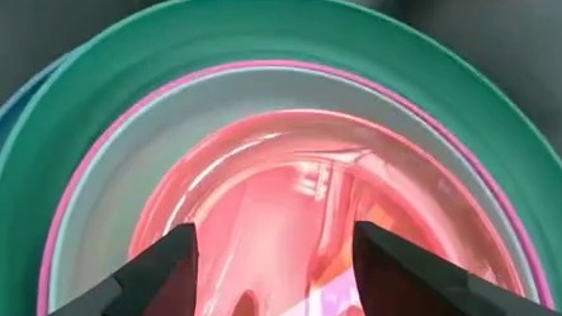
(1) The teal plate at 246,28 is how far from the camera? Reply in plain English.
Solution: Along the camera's viewing axis, the teal plate at 246,28 is 20.0cm out.
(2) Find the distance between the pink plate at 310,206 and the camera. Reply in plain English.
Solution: The depth of the pink plate at 310,206 is 18.7cm.
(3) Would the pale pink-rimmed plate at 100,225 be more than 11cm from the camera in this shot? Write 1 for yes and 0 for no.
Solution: 1
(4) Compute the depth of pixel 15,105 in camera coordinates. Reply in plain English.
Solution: Pixel 15,105 is at a depth of 16.6cm.
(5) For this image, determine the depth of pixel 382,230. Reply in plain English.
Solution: Along the camera's viewing axis, pixel 382,230 is 10.1cm out.
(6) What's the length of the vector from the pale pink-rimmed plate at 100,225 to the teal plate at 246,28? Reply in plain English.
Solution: The 3D distance between the pale pink-rimmed plate at 100,225 and the teal plate at 246,28 comes to 11.4cm.
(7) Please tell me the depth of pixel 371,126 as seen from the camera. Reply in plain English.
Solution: From the lens, pixel 371,126 is about 19.7cm away.
